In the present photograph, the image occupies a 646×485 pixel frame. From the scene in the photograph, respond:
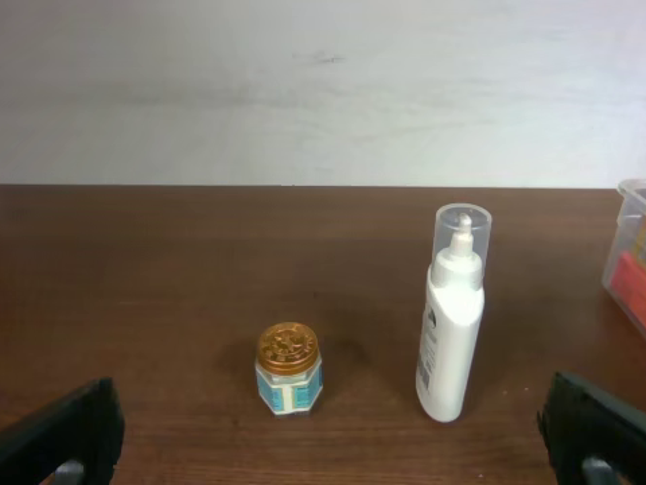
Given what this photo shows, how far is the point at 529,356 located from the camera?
332 mm

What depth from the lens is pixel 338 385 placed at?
314mm

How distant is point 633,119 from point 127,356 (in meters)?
0.65

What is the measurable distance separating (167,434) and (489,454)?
203 millimetres

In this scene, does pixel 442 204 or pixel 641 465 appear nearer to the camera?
pixel 641 465

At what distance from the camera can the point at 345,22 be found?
1.729 ft

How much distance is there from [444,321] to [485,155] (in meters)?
0.42

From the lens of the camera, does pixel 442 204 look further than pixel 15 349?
Yes

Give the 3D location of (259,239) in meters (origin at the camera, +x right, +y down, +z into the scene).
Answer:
(-0.073, -0.004, 0.505)

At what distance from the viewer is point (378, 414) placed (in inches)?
11.47

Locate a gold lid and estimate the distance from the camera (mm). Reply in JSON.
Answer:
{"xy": [288, 369], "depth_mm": 268}

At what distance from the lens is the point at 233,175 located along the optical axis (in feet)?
2.10

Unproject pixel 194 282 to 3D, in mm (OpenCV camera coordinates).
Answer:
(-126, 39, 434)

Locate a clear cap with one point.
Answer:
(446, 231)

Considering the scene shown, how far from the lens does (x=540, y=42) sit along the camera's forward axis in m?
0.52

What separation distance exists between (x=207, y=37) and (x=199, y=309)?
35.2 centimetres

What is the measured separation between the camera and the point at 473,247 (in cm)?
23.9

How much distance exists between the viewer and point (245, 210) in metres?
0.57

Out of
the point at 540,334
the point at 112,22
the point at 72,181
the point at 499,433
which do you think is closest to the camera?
the point at 499,433
